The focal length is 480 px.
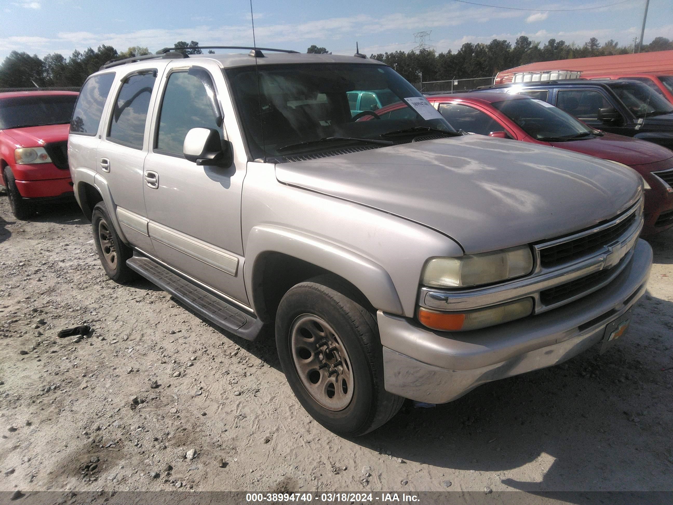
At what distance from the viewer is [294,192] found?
2430 millimetres

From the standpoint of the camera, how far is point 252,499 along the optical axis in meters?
2.25

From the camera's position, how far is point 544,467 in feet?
7.56

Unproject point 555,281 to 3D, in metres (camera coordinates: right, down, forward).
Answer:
(0.93, 0.12, 2.05)

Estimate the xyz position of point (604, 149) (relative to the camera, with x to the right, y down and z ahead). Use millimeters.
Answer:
(2896, -1110, 5238)

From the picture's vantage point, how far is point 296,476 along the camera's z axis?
2.37 metres

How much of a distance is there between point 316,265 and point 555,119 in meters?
4.88

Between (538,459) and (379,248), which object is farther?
(538,459)

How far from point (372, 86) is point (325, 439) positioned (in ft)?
7.97

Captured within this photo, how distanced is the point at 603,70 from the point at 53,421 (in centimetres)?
1571

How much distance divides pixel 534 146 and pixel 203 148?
2.07 metres

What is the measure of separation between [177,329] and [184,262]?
782 mm

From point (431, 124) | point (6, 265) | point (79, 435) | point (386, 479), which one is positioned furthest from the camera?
point (6, 265)

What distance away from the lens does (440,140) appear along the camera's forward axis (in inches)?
128

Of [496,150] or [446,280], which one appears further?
[496,150]

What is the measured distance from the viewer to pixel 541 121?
5824mm

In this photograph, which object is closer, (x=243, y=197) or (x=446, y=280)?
(x=446, y=280)

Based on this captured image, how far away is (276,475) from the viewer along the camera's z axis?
7.79 feet

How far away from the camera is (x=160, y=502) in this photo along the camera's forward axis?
7.38 feet

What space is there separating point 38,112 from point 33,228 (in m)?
2.58

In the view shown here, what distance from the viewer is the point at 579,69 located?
14.4 meters

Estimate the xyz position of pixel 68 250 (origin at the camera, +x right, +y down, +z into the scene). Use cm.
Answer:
(-343, -2, 620)

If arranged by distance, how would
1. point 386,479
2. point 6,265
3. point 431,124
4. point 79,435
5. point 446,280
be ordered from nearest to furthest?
point 446,280 → point 386,479 → point 79,435 → point 431,124 → point 6,265
